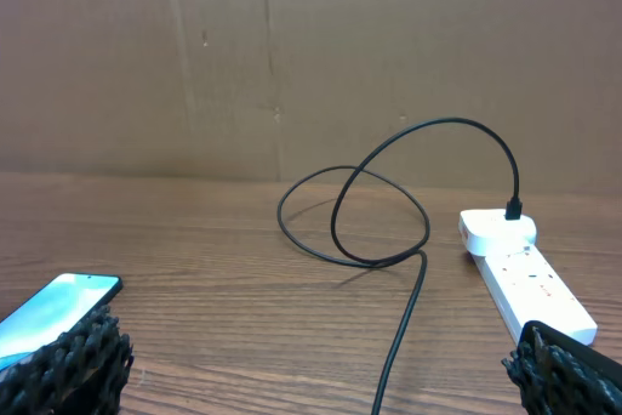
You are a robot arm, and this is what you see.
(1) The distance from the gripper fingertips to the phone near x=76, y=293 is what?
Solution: Measured at the fingertips, my distance to the phone near x=76, y=293 is 390 mm.
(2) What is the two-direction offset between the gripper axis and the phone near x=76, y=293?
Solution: The in-plane displacement from the gripper axis to the phone near x=76, y=293 amounts to 251 mm to the left and 179 mm down.
